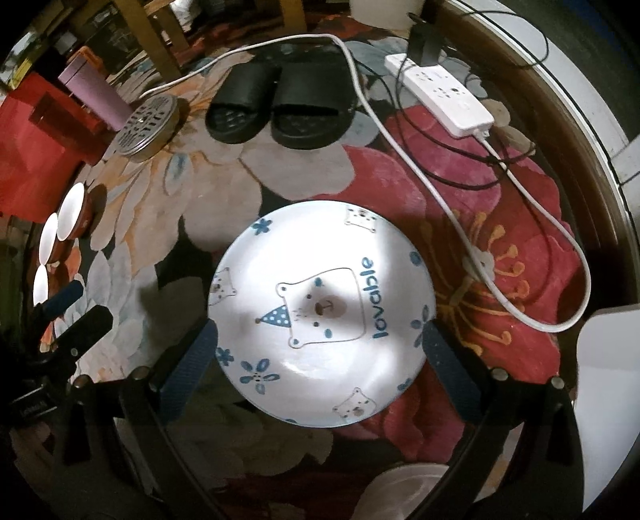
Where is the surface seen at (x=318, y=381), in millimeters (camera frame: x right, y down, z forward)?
(3, 111, 197)

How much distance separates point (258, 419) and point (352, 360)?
129mm

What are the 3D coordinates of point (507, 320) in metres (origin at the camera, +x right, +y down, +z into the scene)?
(0.221, 0.076, 0.211)

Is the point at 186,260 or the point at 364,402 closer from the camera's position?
the point at 364,402

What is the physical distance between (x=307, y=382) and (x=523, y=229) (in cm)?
31.6

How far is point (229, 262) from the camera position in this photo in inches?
8.09

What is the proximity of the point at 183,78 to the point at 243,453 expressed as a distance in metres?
0.636

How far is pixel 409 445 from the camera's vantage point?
0.620 ft

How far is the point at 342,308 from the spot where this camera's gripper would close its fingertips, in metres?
0.081

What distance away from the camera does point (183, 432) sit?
0.217 metres

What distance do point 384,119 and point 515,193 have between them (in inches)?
8.16

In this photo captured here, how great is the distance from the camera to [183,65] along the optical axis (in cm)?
38.1

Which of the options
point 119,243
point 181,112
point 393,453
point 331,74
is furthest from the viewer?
point 181,112

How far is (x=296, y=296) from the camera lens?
0.216m

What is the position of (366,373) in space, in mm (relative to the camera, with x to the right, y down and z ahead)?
(43, 101, 187)

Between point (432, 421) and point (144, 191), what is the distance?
1.593ft

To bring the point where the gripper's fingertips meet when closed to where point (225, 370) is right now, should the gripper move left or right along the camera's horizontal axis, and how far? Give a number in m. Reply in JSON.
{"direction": "left", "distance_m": 0.076}

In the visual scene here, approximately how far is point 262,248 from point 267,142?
0.527 ft

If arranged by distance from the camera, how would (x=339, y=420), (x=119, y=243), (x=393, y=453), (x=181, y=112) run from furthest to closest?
(x=181, y=112), (x=119, y=243), (x=393, y=453), (x=339, y=420)

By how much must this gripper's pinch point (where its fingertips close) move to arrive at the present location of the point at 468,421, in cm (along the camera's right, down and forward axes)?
(5.2, 2.1, -7.1)

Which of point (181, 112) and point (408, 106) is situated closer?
point (408, 106)

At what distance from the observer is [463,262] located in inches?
9.20

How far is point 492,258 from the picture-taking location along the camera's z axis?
23.0 centimetres

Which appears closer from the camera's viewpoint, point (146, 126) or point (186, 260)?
point (186, 260)

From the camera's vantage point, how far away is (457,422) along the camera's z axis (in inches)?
7.47

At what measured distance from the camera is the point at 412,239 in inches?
9.65

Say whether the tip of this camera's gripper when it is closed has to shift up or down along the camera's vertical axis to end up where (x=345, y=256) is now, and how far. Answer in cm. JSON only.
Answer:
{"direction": "up", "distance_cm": 3.5}
